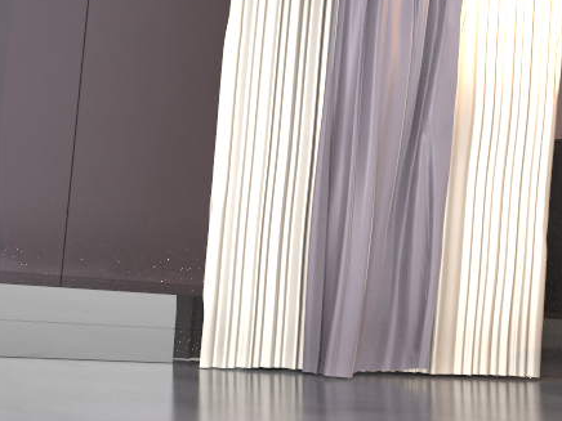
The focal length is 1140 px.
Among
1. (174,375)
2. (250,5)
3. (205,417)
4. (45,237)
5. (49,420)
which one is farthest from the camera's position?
(45,237)

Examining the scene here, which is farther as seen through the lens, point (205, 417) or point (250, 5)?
point (250, 5)

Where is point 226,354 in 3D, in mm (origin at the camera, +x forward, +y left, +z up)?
(4982, 240, -624)

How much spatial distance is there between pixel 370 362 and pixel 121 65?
2.03m

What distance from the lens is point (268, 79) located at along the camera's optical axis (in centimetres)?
509

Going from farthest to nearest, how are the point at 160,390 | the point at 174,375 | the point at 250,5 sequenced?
the point at 250,5, the point at 174,375, the point at 160,390

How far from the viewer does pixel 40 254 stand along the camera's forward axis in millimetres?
5773

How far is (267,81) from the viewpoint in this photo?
5088mm

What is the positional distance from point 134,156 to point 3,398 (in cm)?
259

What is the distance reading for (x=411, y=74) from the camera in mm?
5319

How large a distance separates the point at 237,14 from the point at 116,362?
5.27 ft

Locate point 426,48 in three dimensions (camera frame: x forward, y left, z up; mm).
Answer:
(5434, -684, 771)

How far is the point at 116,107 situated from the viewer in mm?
5960

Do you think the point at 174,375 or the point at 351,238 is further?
the point at 351,238

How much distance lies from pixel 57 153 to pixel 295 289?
1521 mm

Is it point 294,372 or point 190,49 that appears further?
point 190,49

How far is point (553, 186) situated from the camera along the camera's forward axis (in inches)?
287

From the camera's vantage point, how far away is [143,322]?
498cm

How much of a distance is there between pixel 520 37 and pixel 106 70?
6.96ft

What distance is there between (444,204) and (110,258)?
1.78 m

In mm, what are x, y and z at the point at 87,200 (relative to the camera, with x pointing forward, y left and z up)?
(5891, 1009, 53)

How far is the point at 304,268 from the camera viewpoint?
519 centimetres

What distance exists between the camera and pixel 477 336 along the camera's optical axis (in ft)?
18.6
